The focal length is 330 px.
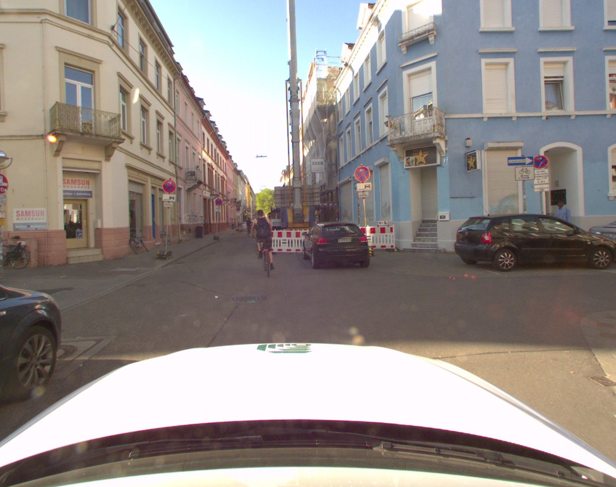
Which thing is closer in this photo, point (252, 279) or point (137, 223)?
point (252, 279)

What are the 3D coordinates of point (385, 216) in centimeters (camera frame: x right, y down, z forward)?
(357, -131, 1603)

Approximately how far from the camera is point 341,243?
1000 centimetres

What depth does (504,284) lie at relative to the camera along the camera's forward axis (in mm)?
7305

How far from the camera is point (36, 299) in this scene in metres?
3.04

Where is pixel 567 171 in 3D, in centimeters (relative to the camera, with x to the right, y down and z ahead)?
(1032, -290, 1417)

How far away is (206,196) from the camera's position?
34.1 meters

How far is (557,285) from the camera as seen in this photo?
7.14m

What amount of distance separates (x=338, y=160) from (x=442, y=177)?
12965 millimetres

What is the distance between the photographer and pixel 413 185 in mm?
14222

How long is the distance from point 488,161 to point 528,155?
61.4 inches

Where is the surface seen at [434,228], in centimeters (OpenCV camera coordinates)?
(509, -67, 1413)

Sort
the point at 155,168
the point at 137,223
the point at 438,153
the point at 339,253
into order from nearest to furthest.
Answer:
1. the point at 339,253
2. the point at 438,153
3. the point at 137,223
4. the point at 155,168

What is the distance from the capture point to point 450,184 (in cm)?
1307

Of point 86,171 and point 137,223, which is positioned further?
point 137,223

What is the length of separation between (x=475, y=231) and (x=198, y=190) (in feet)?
83.5

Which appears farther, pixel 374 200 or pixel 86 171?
pixel 374 200

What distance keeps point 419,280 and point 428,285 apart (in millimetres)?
687

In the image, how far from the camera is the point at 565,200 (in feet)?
41.1

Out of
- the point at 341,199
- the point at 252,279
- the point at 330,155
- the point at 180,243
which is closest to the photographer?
the point at 252,279

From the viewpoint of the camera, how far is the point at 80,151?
11.8m

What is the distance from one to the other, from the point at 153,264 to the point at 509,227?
11566mm

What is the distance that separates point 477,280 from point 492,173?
7.16 metres
